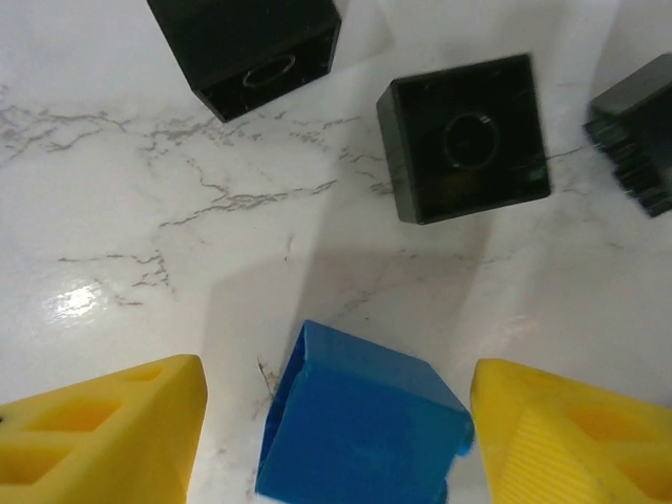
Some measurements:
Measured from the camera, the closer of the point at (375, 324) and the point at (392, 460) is the point at (392, 460).
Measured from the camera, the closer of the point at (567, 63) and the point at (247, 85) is the point at (247, 85).
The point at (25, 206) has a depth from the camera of 4 in.
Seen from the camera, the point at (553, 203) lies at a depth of 5 in.
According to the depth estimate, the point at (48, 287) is 4 in from the camera.
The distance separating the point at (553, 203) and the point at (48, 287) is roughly 6 in.
